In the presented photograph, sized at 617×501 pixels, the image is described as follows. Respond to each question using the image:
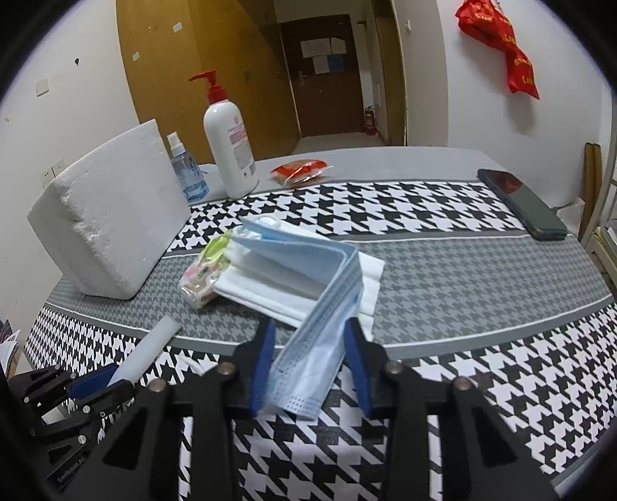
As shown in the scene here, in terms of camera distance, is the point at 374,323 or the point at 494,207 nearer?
the point at 374,323

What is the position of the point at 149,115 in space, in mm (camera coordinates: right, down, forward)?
(-1050, -964, 1058)

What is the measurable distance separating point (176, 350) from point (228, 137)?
10.27 inches

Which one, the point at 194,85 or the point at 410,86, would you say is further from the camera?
the point at 410,86

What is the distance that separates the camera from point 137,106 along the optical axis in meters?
0.994

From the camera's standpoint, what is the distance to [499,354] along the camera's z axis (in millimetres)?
109

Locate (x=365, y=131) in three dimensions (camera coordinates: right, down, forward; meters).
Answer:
(0.849, -1.971, 3.100)

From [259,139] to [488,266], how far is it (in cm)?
202.3

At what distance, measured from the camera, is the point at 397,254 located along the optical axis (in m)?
0.194

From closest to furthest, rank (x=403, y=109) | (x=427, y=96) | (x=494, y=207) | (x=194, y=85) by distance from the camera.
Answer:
1. (x=494, y=207)
2. (x=194, y=85)
3. (x=427, y=96)
4. (x=403, y=109)

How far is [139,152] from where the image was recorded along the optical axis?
20.5 cm

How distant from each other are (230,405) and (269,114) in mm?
2494

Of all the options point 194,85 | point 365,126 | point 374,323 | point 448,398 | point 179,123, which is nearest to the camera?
point 448,398

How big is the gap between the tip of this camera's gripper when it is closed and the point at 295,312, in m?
0.026

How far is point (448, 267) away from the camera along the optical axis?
17.2cm

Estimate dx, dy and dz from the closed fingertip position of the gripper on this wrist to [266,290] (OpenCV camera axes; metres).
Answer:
(-0.031, -0.017, 0.034)

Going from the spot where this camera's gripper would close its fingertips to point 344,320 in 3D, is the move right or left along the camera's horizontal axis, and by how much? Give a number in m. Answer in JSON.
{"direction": "right", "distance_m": 0.019}

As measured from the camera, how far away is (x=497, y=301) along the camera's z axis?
5.40 inches

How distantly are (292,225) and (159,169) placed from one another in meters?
0.201

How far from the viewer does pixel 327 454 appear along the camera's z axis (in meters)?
0.094

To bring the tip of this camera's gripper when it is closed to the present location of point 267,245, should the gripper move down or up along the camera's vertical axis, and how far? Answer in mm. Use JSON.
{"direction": "up", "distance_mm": 47}

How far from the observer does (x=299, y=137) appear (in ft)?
10.804

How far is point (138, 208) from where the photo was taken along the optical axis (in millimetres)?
215

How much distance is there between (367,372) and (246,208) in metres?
0.272

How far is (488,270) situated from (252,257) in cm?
19.6

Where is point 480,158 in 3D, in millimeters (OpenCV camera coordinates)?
(334, -202, 337)

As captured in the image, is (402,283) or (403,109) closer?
(402,283)
